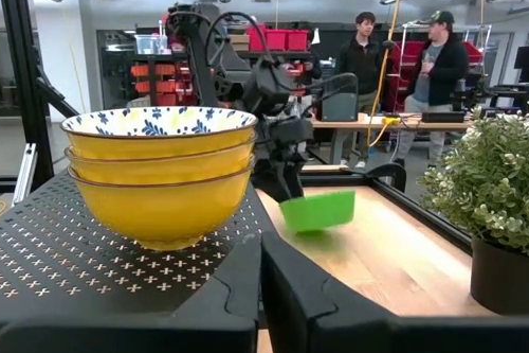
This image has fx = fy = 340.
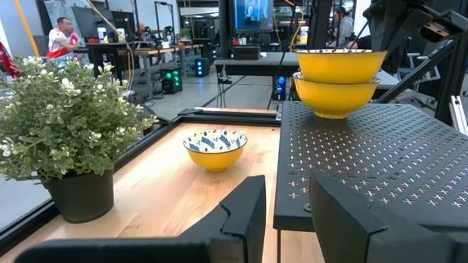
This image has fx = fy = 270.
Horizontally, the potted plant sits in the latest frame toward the left.
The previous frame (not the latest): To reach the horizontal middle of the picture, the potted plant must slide left.
